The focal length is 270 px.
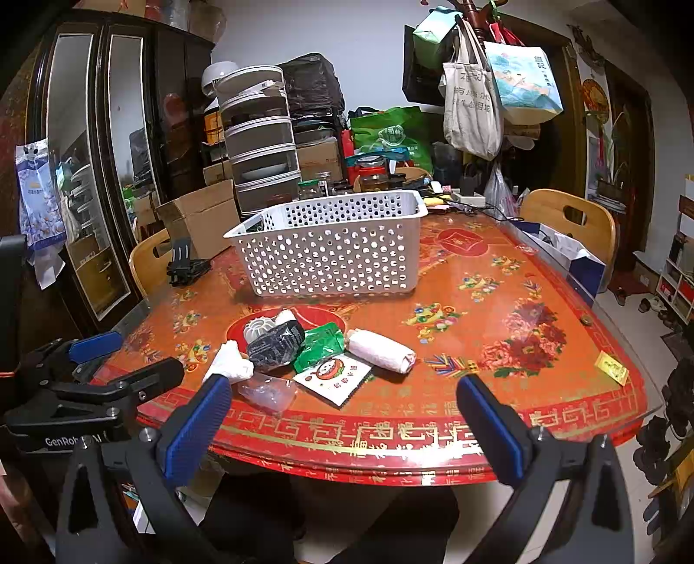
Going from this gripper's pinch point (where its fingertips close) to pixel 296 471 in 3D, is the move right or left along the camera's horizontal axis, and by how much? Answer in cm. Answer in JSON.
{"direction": "left", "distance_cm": 4.3}

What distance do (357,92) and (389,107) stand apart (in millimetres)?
216

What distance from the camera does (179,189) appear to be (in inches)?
41.41

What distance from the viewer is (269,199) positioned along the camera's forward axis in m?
0.752

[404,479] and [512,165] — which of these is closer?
[404,479]

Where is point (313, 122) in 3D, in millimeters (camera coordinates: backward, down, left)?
(-1024, -801, 139)

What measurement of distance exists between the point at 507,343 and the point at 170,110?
1.550m

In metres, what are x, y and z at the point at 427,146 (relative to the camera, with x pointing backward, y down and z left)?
(-1.147, -0.766, -0.421)

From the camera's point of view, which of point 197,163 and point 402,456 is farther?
point 197,163

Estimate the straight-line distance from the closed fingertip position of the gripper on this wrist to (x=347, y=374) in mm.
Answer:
141

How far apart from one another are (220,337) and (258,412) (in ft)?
0.545

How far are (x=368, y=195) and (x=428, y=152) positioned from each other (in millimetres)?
925

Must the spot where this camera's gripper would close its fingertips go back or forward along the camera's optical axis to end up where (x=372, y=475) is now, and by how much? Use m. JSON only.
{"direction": "forward", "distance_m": 0.054}

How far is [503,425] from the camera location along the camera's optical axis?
0.071m

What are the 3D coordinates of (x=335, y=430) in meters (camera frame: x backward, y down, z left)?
(-0.222, 0.120, 0.008)

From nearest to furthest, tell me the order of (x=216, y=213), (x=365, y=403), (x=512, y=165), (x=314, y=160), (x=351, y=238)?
(x=365, y=403)
(x=351, y=238)
(x=216, y=213)
(x=512, y=165)
(x=314, y=160)

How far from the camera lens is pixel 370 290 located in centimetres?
38.9

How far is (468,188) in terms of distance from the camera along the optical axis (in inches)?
30.52

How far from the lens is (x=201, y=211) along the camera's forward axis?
24.63 inches

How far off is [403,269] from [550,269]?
31.1cm

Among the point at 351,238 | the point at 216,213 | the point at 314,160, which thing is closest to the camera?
the point at 351,238

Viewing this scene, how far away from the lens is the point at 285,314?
1.143ft

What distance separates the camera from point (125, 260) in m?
0.776

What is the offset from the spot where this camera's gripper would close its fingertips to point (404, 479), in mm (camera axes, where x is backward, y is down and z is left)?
(-47, 111, -48)

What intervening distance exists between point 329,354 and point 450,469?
173 mm

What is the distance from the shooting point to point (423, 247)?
1.748ft

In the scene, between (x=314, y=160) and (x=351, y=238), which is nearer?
(x=351, y=238)
